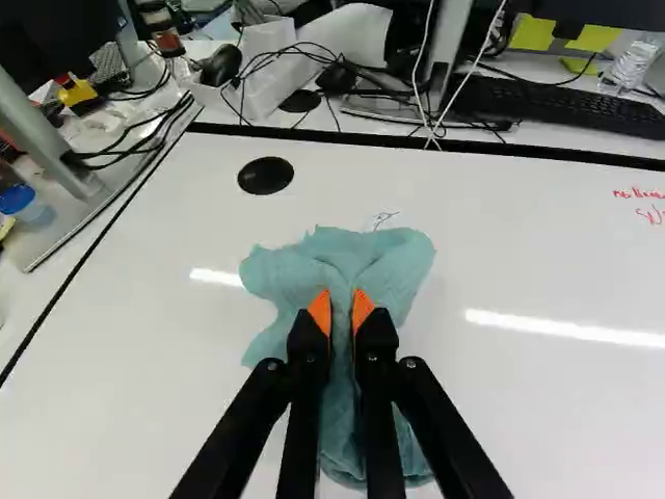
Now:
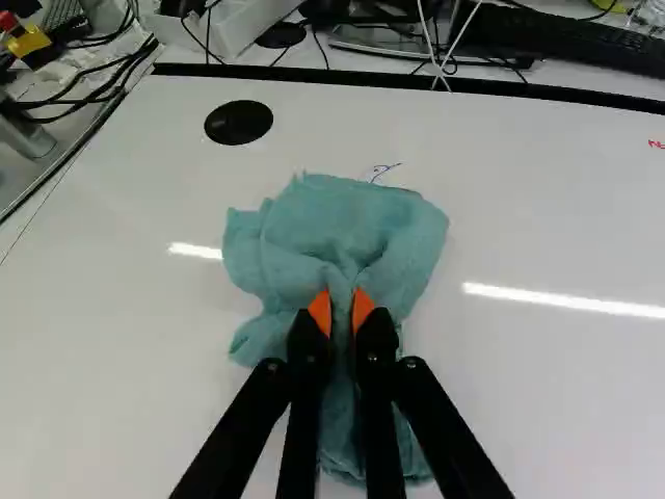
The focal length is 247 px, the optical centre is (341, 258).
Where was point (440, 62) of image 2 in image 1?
[431, 127]
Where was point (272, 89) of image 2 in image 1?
[293, 148]
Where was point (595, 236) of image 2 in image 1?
[563, 275]
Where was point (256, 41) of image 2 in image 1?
[279, 106]
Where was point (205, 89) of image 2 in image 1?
[237, 147]
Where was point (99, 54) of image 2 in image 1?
[139, 107]
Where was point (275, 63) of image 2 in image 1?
[296, 126]
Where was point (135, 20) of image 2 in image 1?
[171, 77]
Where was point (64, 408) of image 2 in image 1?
[120, 416]
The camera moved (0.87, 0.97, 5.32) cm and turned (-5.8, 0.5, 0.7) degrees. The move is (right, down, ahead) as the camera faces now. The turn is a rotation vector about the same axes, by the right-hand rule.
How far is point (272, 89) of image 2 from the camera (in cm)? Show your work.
Match in image 1: (293, 148)
Lens distortion: small
Without the rotation = (293, 148) rotated by (5.8, -0.5, -0.7) degrees = (287, 117)
Shift in y = 117 − 89 = 28 px
Pixels from centre = 117 − 258 = -141 px
Depth = (focal length × move down − pixels from centre × move ahead) ÷ shift = (247 × 0.97 − (-141) × 5.32) ÷ 28 = (239.59 − (-750.12)) ÷ 28 = 989.71 ÷ 28 = 35.3 cm
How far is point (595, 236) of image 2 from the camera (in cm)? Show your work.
Match in image 1: (563, 275)
Lens distortion: too large to triangulate
Depth ≈ 24.5 cm
